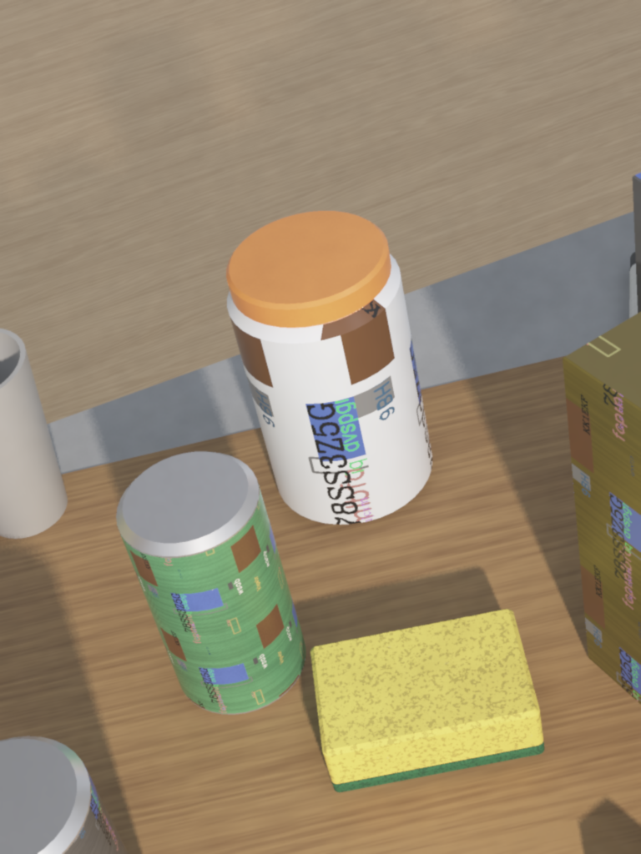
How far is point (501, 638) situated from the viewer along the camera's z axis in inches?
25.74

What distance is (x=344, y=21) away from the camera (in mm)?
2998

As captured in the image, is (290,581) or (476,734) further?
(290,581)

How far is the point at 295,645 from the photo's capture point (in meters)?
0.68

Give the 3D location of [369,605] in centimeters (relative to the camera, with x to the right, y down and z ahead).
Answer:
(2.5, 9.2, 72.6)

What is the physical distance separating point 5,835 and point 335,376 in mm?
280

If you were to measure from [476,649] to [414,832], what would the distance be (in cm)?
8.8

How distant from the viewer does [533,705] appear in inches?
24.51

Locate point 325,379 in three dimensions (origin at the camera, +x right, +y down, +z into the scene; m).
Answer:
(0.003, -0.023, 0.696)

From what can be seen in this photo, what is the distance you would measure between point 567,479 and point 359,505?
0.380 feet

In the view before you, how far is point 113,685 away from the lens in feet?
2.35

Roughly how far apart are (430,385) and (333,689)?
25.4 cm

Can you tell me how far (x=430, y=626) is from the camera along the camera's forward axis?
66.7 centimetres

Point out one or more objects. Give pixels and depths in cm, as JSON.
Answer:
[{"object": "jar", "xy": [330, 365], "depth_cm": 69.0}, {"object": "can", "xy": [214, 580], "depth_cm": 62.2}]

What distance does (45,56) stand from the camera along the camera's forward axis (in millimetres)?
3137

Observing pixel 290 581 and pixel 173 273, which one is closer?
pixel 290 581

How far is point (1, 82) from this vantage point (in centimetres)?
307.7

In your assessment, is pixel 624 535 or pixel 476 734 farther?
pixel 476 734
